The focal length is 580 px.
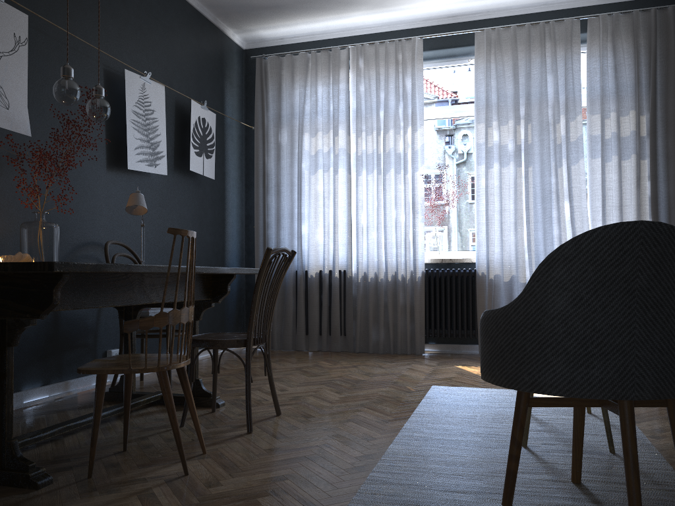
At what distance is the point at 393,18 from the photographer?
5.26m

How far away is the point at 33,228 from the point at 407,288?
3065 millimetres

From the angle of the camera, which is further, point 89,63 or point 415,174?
point 415,174

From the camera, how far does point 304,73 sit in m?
5.42

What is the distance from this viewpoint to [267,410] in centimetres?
296

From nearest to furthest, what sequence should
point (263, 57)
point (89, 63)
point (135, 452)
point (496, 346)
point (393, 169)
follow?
1. point (496, 346)
2. point (135, 452)
3. point (89, 63)
4. point (393, 169)
5. point (263, 57)

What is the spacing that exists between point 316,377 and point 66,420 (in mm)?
1634

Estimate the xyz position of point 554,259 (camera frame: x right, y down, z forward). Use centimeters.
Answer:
(57, -1, 153)

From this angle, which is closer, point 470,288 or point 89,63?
point 89,63

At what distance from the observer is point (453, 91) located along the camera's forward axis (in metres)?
5.43

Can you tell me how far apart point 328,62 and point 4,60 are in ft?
9.98

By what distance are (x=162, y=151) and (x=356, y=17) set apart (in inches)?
87.5

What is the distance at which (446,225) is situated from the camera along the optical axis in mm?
5416

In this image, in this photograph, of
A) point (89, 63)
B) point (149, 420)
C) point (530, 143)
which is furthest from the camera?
point (530, 143)

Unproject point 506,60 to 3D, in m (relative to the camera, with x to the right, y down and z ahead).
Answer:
(1.43, -1.70, 4.93)

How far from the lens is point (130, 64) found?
4059 millimetres

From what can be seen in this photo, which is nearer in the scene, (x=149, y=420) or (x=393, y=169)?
(x=149, y=420)

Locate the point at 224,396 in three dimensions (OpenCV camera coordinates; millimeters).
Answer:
(-645, 764, 3333)

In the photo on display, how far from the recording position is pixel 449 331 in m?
5.02

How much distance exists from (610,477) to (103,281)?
1.94 metres

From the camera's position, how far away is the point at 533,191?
15.8ft

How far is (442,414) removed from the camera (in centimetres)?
284

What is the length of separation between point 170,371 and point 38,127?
157 cm
